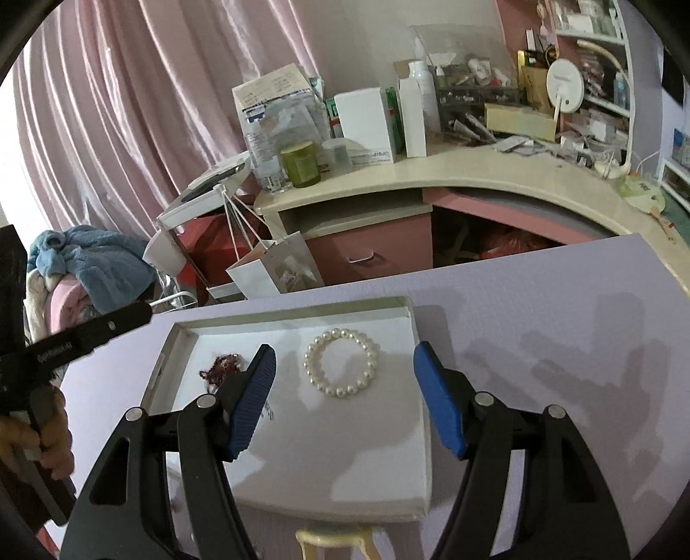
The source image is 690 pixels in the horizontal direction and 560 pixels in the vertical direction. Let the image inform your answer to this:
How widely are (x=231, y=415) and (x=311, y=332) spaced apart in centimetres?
19.9

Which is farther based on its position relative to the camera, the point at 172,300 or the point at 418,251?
the point at 172,300

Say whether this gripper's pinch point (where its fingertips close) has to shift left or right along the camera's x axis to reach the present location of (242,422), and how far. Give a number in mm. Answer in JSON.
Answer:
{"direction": "left", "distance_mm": 34}

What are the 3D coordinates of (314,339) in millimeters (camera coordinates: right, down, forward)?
(-30, 59, 260)

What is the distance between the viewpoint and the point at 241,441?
0.067m

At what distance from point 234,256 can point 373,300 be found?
482 millimetres

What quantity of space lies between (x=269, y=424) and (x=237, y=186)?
0.507m

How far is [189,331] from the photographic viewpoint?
12.03 inches

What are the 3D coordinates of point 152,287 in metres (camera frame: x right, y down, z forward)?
(-0.878, 0.031, 0.982)

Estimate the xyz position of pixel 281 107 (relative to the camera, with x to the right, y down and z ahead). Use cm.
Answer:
(-14.6, -40.2, 51.1)

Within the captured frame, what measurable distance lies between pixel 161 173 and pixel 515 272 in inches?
42.11

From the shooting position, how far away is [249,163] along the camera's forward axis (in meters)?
0.575

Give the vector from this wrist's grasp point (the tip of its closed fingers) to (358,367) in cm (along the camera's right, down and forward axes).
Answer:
(1.1, 4.1, 9.7)

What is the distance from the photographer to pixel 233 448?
0.201 ft

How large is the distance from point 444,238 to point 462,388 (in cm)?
83.0

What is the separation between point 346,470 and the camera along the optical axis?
16.4cm

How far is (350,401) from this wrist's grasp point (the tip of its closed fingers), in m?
0.101

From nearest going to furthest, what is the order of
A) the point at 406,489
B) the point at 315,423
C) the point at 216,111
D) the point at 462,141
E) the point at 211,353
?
the point at 406,489 → the point at 315,423 → the point at 211,353 → the point at 462,141 → the point at 216,111

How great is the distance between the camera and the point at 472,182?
463 millimetres

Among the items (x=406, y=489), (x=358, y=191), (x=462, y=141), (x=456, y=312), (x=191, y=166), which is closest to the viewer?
(x=406, y=489)

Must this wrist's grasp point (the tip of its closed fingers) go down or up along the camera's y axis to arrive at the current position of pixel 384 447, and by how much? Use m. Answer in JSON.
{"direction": "down", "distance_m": 0.090}

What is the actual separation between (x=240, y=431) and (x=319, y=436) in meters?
0.144

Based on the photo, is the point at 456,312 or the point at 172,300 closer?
the point at 456,312

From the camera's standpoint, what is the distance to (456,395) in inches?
2.99

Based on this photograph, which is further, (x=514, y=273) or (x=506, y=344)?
(x=514, y=273)

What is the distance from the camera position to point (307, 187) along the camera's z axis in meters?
0.577

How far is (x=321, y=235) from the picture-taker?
2.056 feet
